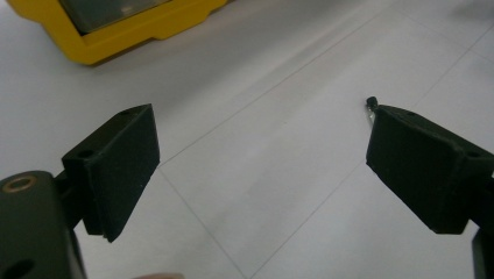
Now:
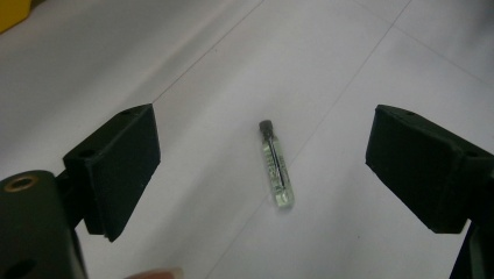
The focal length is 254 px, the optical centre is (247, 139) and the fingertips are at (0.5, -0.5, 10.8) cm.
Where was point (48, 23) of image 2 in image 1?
[217, 25]
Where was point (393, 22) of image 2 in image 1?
[469, 47]
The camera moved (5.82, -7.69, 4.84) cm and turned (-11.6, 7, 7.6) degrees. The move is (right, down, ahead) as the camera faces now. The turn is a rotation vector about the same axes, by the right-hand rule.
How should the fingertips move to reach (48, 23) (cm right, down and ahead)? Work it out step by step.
Match in image 1: (217, 25)
Lens distortion: small
Corrected for the turn = (217, 25) rotated by (11.6, -7, -7.6) degrees = (158, -40)
Disparity in x = 158 − 48 = 110 px
Pixels from centre = 158 − 247 = -89 px
Depth = (focal length × move right − pixels from centre × move ahead) / disparity = (254 × 5.82 − (-89) × 4.84) / 110 = (1478.28 − (-430.76)) / 110 = 1909.04 / 110 = 17.4 cm
Right of the camera ≈ -13.8 cm
Down from the camera ≈ -8.1 cm
From the fingertips = (right, down, depth) − fingertips = (-13.8, -8.1, 17.4) − (0.5, -0.5, 10.8) = (-14.3, -7.6, 6.6) cm
Between the fingers? no
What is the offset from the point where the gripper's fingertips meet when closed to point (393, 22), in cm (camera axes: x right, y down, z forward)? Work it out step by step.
Match in image 1: (469, 47)
Lens distortion: small
Corrected for the turn = (469, 47) rotated by (11.6, -7, -7.6) degrees = (422, -32)
Disparity in y = -32 − 22 = -54 px
Pixels from centre = -32 − 139 = -171 px
Depth = (focal length × move down − pixels from centre × move ahead) / disparity = (254 × (-7.69) − (-171) × 4.84) / (-54) = (-1953.26 − (-827.64)) / (-54) = -1125.62 / (-54) = 20.8 cm
Right of the camera ≈ 12.2 cm
Down from the camera ≈ -9.7 cm
From the fingertips = (right, down, depth) − fingertips = (12.2, -9.7, 20.8) − (0.5, -0.5, 10.8) = (11.7, -9.2, 10.0) cm
Between the fingers? no
